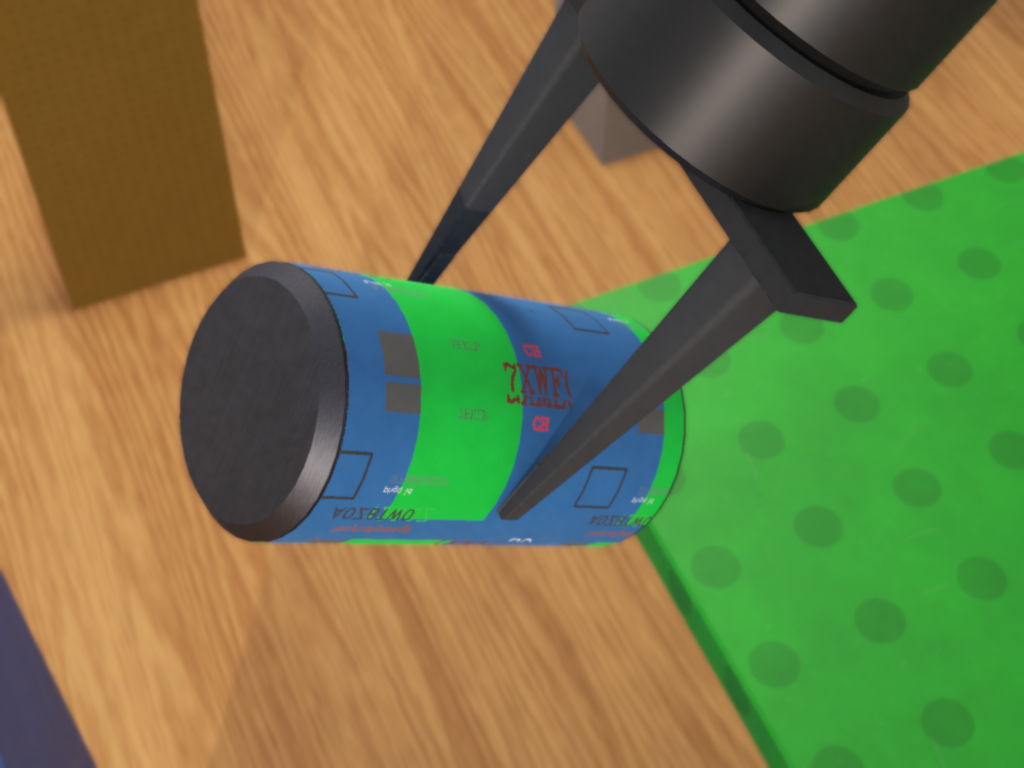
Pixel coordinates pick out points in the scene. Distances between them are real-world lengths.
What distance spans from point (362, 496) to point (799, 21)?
141 mm

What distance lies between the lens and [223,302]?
0.377 meters

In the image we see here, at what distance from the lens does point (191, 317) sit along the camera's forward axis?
178.3 centimetres

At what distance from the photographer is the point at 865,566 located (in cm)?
79.4

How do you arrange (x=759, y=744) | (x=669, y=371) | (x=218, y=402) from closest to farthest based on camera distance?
1. (x=669, y=371)
2. (x=218, y=402)
3. (x=759, y=744)

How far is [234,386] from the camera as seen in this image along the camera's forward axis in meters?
0.371

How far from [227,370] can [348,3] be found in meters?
1.822

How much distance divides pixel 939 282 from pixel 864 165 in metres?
1.064

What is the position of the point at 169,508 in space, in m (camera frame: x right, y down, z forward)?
(-0.353, 0.128, 1.627)

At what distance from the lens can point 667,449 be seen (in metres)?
0.419

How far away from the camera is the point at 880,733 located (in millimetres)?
739

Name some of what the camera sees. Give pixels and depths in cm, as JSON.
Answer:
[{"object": "can", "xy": [409, 414], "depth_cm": 35.8}]

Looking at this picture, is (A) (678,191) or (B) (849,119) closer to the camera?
(B) (849,119)

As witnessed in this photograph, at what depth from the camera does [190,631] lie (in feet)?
5.054

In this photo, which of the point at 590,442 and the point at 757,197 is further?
the point at 590,442

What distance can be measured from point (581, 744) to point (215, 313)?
3.788ft

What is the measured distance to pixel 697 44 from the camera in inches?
12.32

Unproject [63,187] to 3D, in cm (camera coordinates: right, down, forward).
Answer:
(-46.7, -20.4, 164.4)
